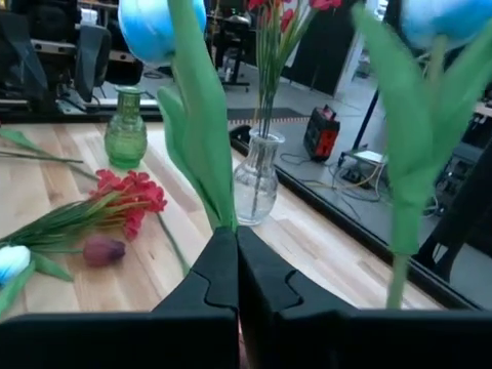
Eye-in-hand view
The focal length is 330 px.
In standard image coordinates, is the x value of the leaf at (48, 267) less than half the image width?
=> yes
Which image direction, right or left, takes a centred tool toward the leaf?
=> left
